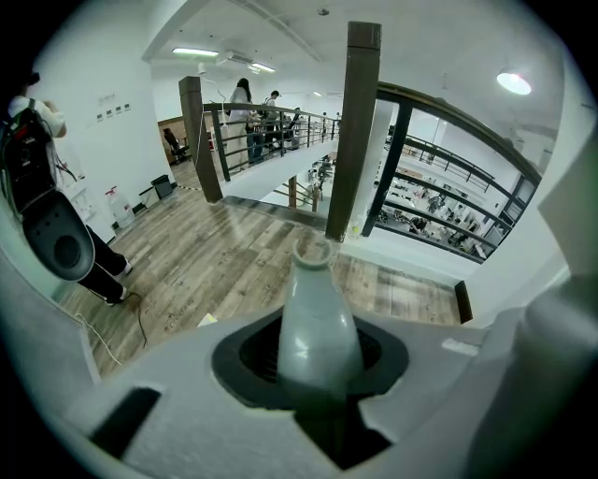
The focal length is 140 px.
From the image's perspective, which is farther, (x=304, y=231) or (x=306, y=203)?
(x=306, y=203)

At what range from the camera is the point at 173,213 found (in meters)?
1.36

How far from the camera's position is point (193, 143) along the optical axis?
103.6cm

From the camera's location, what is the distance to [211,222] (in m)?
1.25

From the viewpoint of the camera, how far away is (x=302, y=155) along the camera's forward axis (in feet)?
10.83

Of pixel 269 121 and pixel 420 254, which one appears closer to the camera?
pixel 420 254

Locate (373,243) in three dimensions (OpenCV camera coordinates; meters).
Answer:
(0.516, 0.049, 0.984)

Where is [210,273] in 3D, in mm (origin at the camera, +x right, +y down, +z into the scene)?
(-639, 252, 850)

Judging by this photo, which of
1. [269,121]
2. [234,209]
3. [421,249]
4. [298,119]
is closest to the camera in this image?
[421,249]

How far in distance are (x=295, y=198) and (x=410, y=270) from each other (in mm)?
3350

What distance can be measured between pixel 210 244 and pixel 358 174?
1194mm

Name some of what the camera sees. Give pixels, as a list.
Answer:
- grey dustpan handle [316, 310]

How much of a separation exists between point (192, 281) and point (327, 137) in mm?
6104

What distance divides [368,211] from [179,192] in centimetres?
269.9

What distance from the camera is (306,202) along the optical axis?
404.9 centimetres

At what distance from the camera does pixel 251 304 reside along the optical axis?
73.2cm

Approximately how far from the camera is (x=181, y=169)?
2.94 metres

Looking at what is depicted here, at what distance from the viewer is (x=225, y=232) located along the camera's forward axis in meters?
1.15
